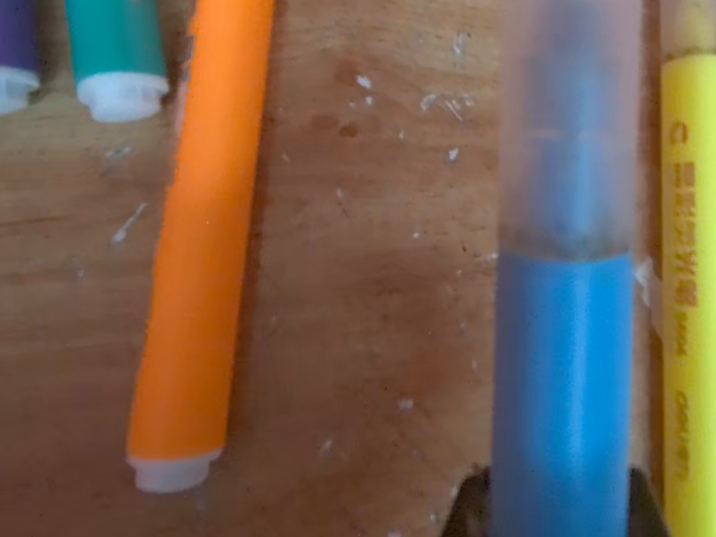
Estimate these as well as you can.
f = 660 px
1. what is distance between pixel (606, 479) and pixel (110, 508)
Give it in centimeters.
about 10.5cm
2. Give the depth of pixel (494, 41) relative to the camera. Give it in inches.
about 5.5in
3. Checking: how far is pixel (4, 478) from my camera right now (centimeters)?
about 15.0cm
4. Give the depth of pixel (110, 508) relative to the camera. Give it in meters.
about 0.148m
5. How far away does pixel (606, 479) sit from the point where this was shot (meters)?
about 0.069m
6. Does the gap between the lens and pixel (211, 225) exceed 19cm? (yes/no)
no
